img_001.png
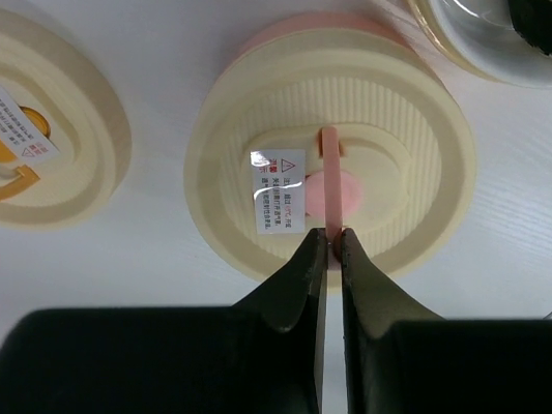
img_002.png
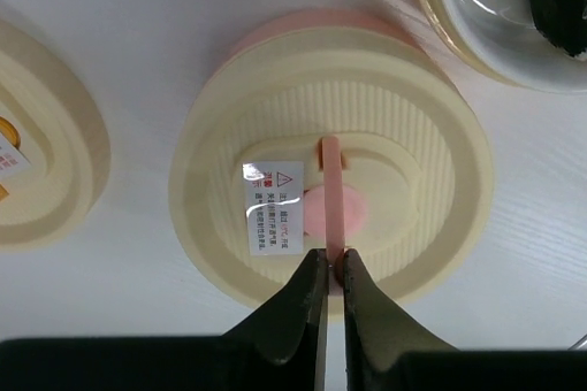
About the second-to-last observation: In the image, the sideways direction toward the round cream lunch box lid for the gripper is left.
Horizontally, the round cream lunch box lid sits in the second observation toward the left.
